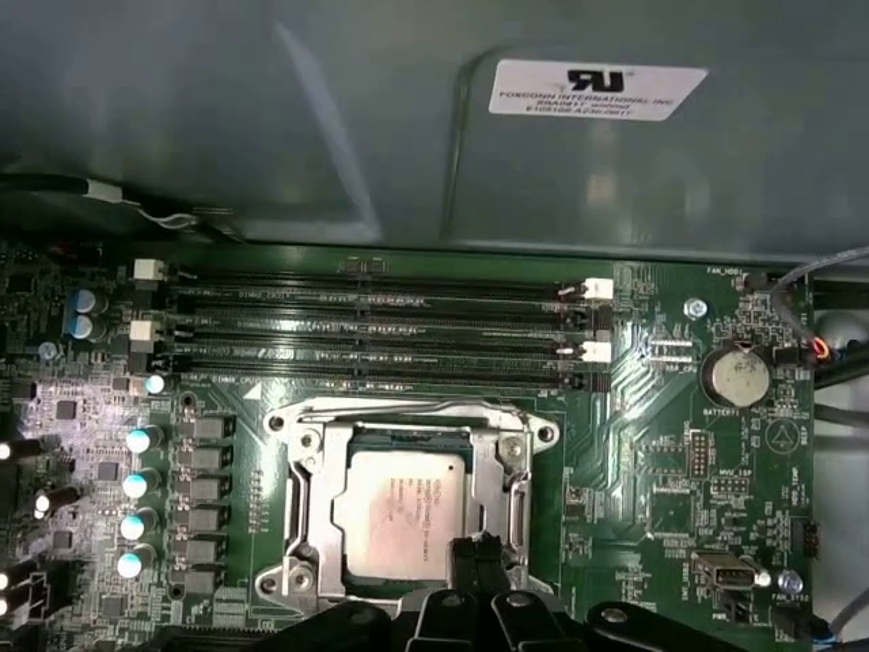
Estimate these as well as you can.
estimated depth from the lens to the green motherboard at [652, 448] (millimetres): 188
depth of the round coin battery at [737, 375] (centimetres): 18.4
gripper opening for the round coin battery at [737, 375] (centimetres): 2.3
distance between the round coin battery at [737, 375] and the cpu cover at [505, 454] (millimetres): 85
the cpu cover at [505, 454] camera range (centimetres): 18.1
